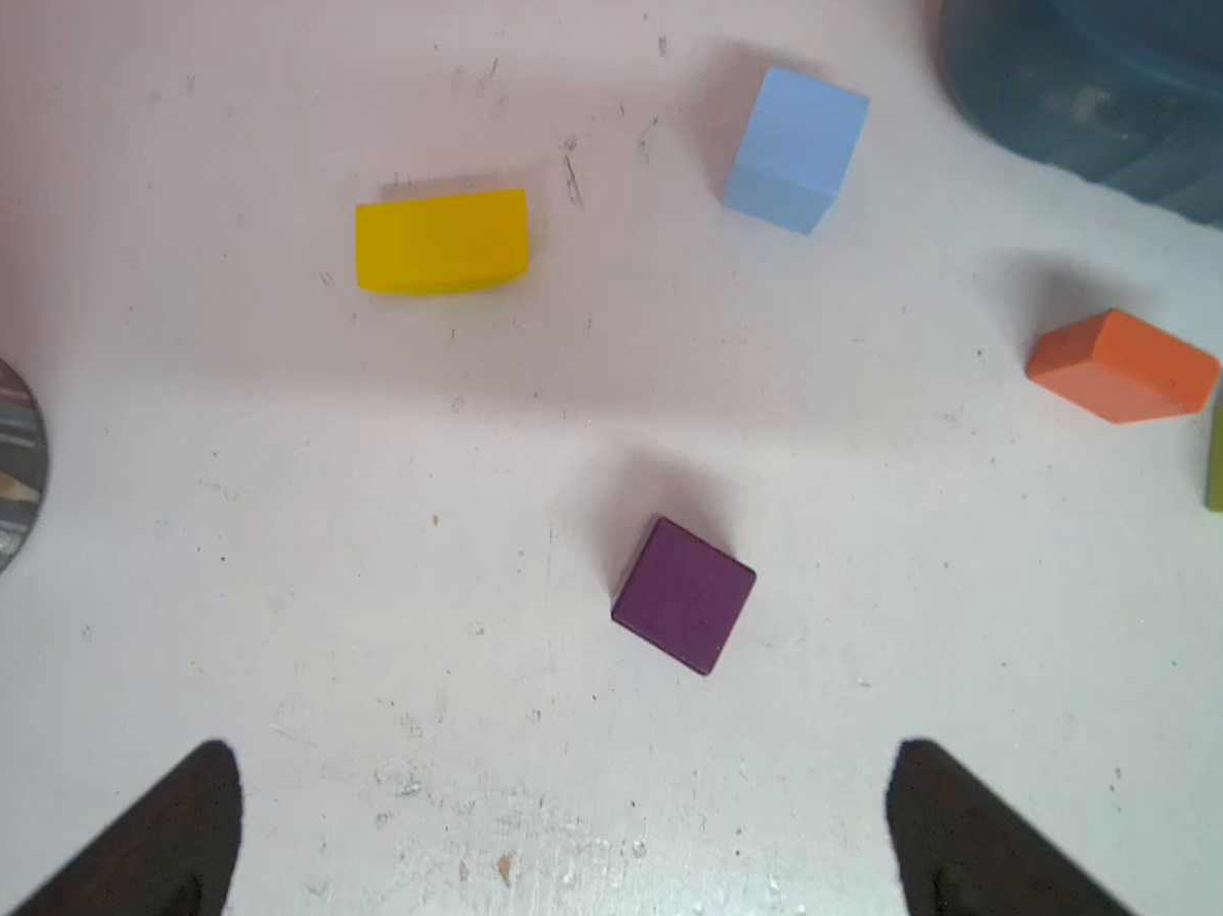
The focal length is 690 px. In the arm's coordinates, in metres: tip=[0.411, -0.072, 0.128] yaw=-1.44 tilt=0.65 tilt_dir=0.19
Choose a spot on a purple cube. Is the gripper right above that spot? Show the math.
Purple cube: pixel (685, 590)
Spot straight below the gripper: (579, 648)
Error right in the image: about 0.028 m
Error up in the image: about 0.019 m
Image right, in the arm's axes = (cos(yaw), sin(yaw)) = (cos(-1.44), sin(-1.44)) = (0.130, -0.991)
Image up, in the arm's axes = (-sin(yaw), cos(yaw)) = (0.991, 0.130)
Move = error right * image right + error up * image up = 0.028 * (0.130, -0.991) + 0.019 * (0.991, 0.130) = (0.022, -0.025) m
Goal = tip + move = (0.411, -0.072) + (0.022, -0.025) = (0.433, -0.097) m
Length of the move = sqrt(0.022^2 + (-0.025)^2) = 0.033 m
Lined up (within 0.02 m)? 0.033 >= 0.02, so no
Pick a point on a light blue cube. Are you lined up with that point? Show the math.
Light blue cube: pixel (802, 134)
Spot straight below the gripper: (579, 648)
Error right in the image: about 0.063 m
Error up in the image: about 0.133 m
Image right, in the arm's axes = (cos(yaw), sin(yaw)) = (cos(-1.44), sin(-1.44)) = (0.130, -0.991)
Image up, in the arm's axes = (-sin(yaw), cos(yaw)) = (0.991, 0.130)
Move = error right * image right + error up * image up = 0.063 * (0.130, -0.991) + 0.133 * (0.991, 0.130) = (0.140, -0.045) m
Goal = tip + move = (0.411, -0.072) + (0.140, -0.045) = (0.551, -0.117) m
Length of the move = sqrt(0.140^2 + (-0.045)^2) = 0.147 m
Lined up (within 0.02 m)? 0.147 >= 0.02, so no
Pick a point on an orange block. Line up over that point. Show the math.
Orange block: pixel (1105, 362)
Spot straight below the gripper: (579, 648)
Error right in the image: about 0.138 m
Error up in the image: about 0.072 m
Image right, in the arm's axes = (cos(yaw), sin(yaw)) = (cos(-1.44), sin(-1.44)) = (0.130, -0.991)
Image up, in the arm's axes = (-sin(yaw), cos(yaw)) = (0.991, 0.130)
Move = error right * image right + error up * image up = 0.138 * (0.130, -0.991) + 0.072 * (0.991, 0.130) = (0.089, -0.127) m
Goal = tip + move = (0.411, -0.072) + (0.089, -0.127) = (0.500, -0.199) m
Length of the move = sqrt(0.089^2 + (-0.127)^2) = 0.155 m
Lined up to begin with (within 0.02 m)? 0.155 >= 0.02, so no
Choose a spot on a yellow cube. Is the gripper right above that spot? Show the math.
Yellow cube: pixel (438, 246)
Spot straight below the gripper: (579, 648)
Error right in the image: about -0.042 m
Error up in the image: about 0.112 m
Image right, in the arm's axes = (cos(yaw), sin(yaw)) = (cos(-1.44), sin(-1.44)) = (0.130, -0.991)
Image up, in the arm's axes = (-sin(yaw), cos(yaw)) = (0.991, 0.130)
Move = error right * image right + error up * image up = -0.042 * (0.130, -0.991) + 0.112 * (0.991, 0.130) = (0.106, 0.056) m
Goal = tip + move = (0.411, -0.072) + (0.106, 0.056) = (0.517, -0.016) m
Length of the move = sqrt(0.106^2 + 0.056^2) = 0.120 m
Lined up (within 0.02 m)? 0.120 >= 0.02, so no
